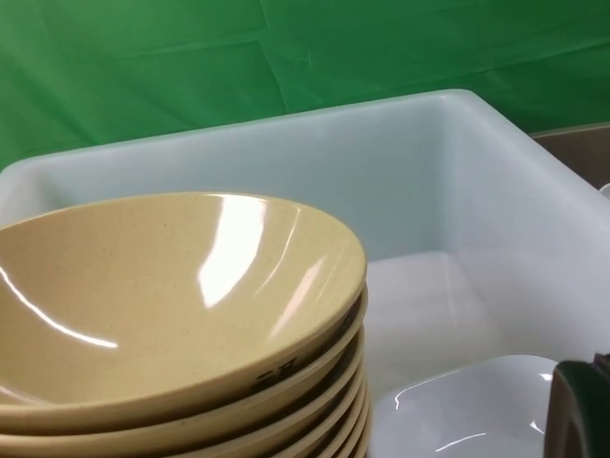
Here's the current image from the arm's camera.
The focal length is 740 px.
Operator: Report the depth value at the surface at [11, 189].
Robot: Depth: 0.60 m.
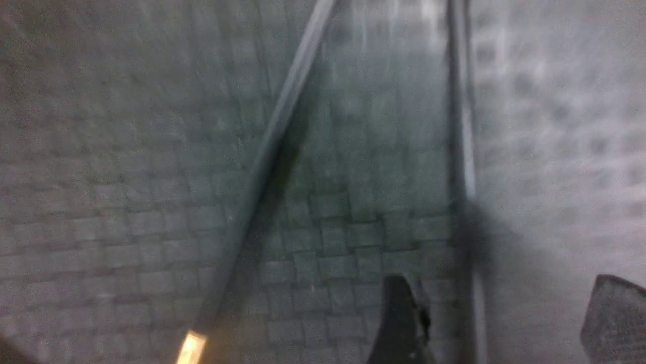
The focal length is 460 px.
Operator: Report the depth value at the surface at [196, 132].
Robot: Depth: 0.16 m.
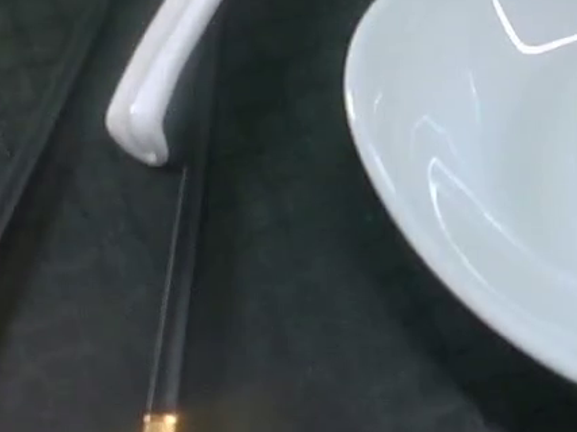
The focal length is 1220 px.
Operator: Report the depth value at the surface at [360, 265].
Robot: Depth: 0.29 m.
